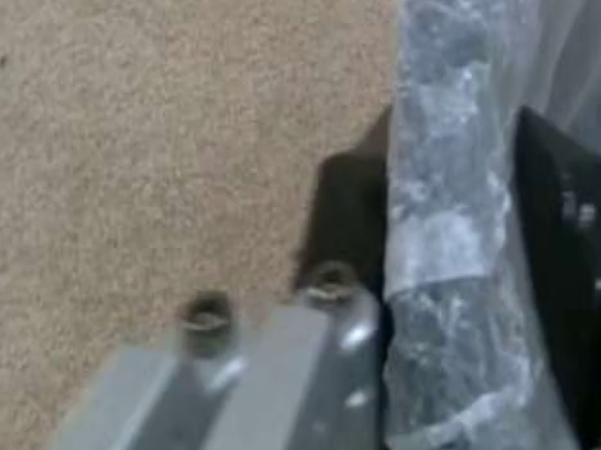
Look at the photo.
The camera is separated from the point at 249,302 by 0.34 metres.
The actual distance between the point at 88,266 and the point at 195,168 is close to 0.07 metres.
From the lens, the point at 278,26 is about 0.36 metres away.
